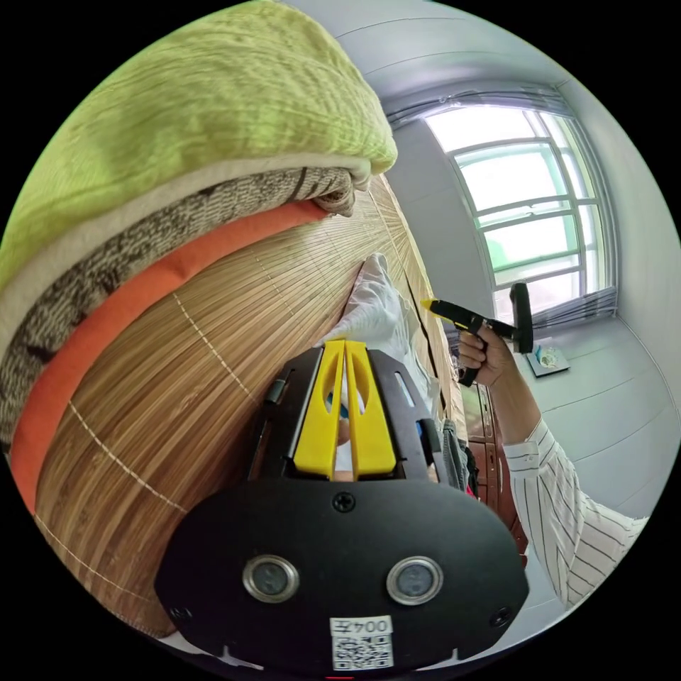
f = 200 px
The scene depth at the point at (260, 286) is 21 cm.
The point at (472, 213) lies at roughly 227 cm from the camera.
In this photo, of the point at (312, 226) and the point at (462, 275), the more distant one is the point at (462, 275).
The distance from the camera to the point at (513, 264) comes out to 247 cm.
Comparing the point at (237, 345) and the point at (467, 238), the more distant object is the point at (467, 238).
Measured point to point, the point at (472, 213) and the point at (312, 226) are 337 cm apart.
